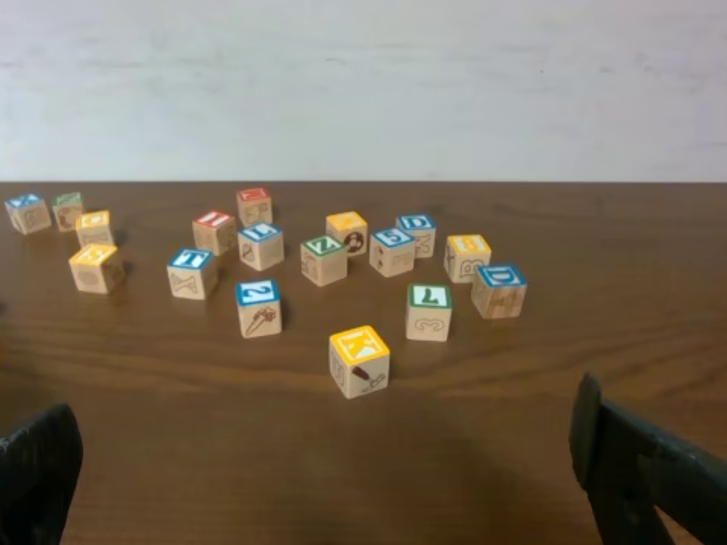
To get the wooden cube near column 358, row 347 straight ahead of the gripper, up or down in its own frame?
down
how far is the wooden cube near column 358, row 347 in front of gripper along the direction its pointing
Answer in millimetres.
roughly 190 mm
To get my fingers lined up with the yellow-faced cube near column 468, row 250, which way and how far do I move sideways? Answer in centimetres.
right 12.2 cm
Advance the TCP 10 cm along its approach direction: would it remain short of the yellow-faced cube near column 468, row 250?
yes
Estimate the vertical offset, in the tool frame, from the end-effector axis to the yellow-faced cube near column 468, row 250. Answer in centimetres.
down 8.5 cm
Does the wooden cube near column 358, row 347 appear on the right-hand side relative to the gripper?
yes
